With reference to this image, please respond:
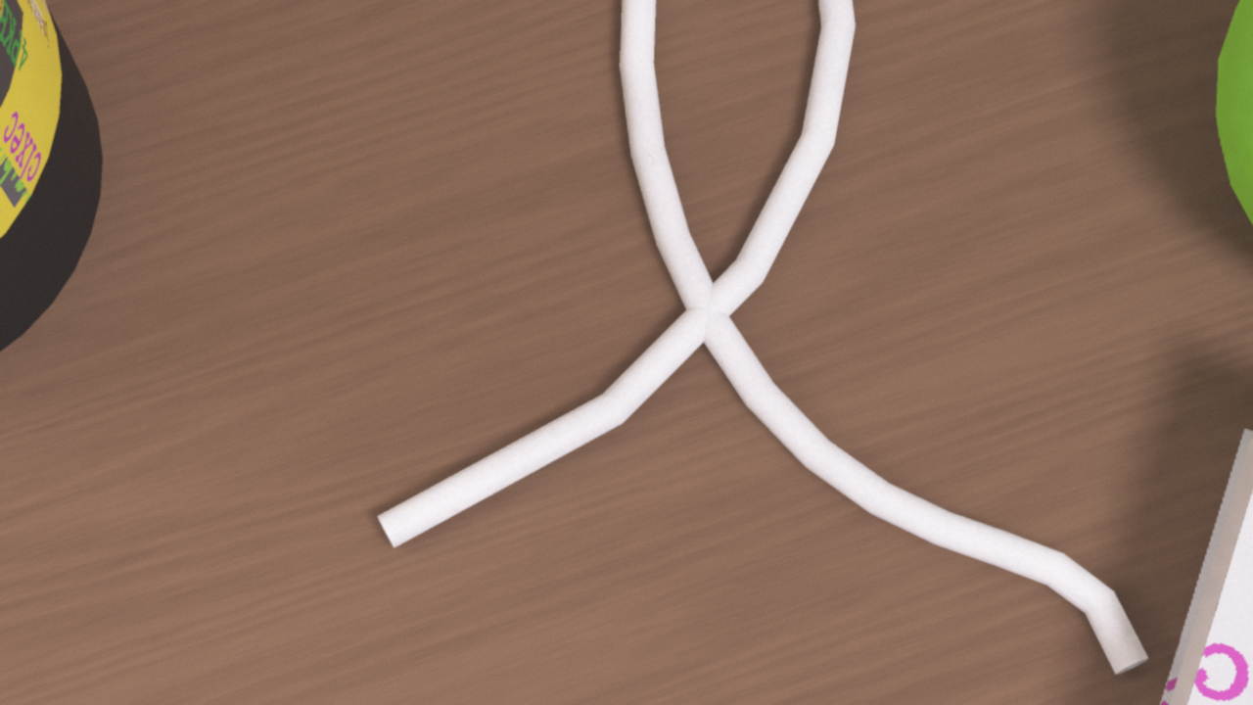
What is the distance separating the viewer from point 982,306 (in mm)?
504

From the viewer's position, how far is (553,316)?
50.3cm

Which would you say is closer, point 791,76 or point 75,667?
point 75,667

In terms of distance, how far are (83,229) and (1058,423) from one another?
0.184 metres

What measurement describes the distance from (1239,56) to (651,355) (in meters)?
0.117

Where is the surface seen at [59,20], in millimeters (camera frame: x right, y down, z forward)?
(-109, -64, 521)

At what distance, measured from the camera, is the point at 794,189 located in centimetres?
50.4

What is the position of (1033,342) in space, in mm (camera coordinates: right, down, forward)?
(75, -2, 502)

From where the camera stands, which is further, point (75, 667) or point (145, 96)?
point (145, 96)

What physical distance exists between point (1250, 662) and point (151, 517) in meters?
0.196

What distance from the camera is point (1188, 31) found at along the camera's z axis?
1.707 feet

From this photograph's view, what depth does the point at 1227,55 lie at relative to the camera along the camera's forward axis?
475 millimetres

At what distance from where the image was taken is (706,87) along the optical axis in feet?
1.695

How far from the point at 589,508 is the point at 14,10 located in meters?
0.136

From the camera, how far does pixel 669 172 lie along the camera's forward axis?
506 millimetres

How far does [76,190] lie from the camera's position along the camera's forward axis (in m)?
0.492

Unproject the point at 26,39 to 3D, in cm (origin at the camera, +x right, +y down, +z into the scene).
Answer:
(-9.9, -5.2, 44.7)

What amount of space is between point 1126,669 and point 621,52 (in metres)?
0.148

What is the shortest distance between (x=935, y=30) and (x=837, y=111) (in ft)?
0.090

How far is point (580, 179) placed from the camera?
1.677 ft
